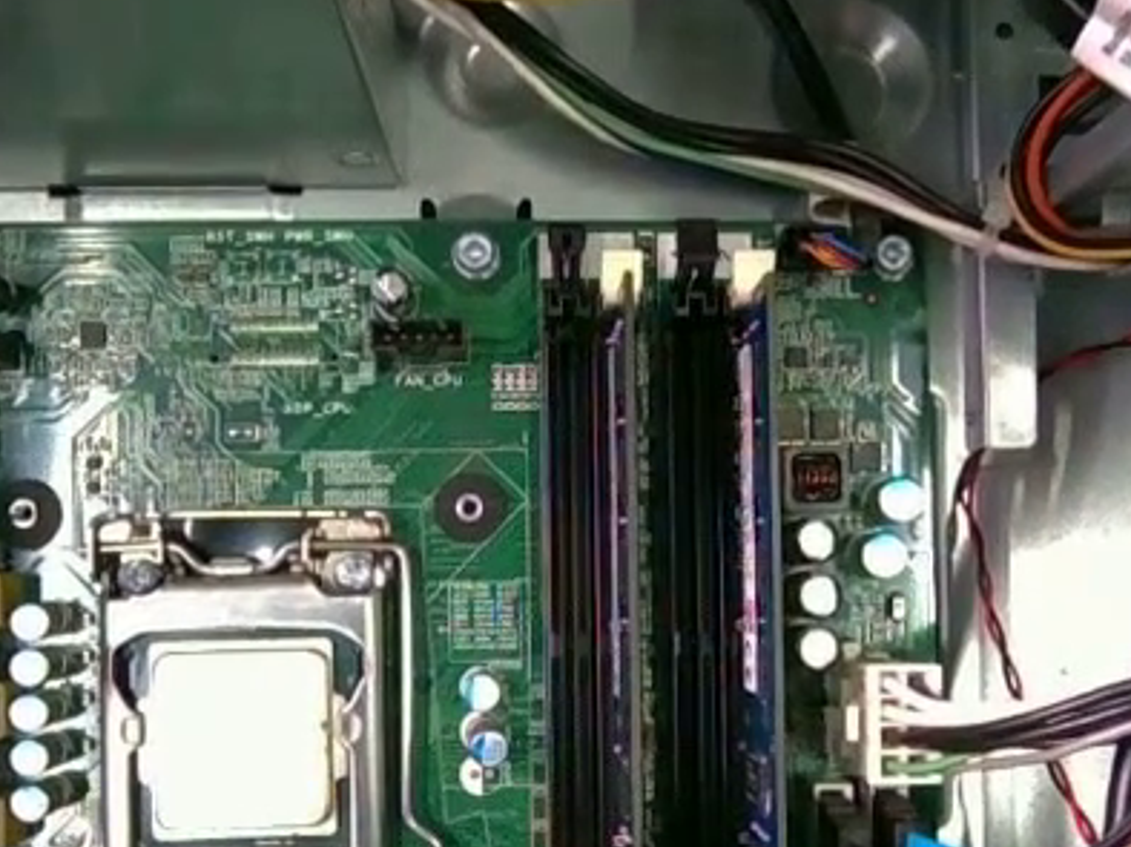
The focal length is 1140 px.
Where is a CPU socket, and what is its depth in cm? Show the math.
Location: (251, 739)
Opposite edges: (101, 727), (397, 727)
Apparent size = 397 − 101 = 296 px
Real size ≈ 4.8 cm
Depth = focal length × real size ÷ apparent size = 1140 × 4.8 ÷ 296 = 18.5 cm
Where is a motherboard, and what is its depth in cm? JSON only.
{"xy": [239, 437], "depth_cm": 19.3}
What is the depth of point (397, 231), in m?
0.195
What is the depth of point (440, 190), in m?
0.205
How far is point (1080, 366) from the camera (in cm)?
21.6
